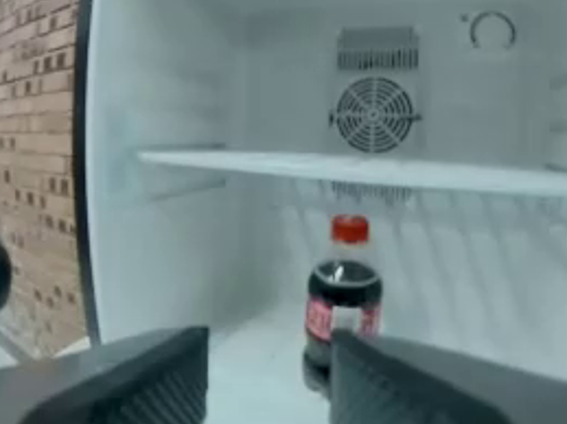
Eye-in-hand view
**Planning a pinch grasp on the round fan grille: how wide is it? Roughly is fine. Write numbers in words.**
eight centimetres

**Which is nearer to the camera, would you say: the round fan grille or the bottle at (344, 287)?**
the bottle

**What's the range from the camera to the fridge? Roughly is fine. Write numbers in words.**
thirty centimetres

